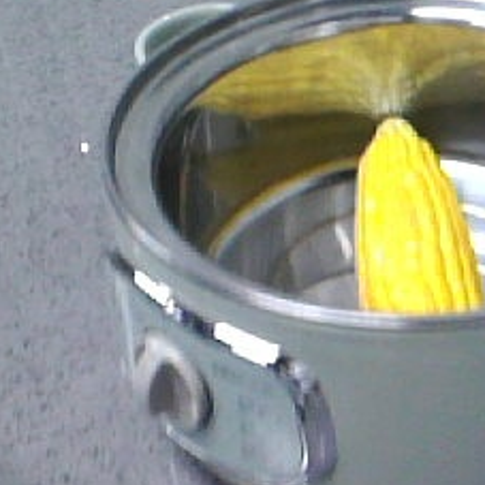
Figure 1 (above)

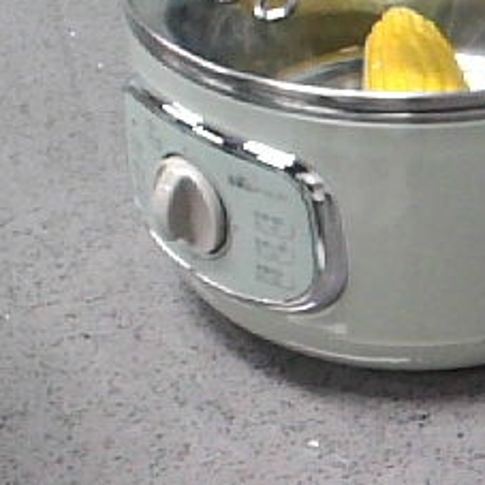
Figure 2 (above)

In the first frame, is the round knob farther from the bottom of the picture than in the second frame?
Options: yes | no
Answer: no
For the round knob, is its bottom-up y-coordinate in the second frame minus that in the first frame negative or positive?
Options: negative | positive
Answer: positive
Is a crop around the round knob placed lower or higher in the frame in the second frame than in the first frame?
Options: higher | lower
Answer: higher
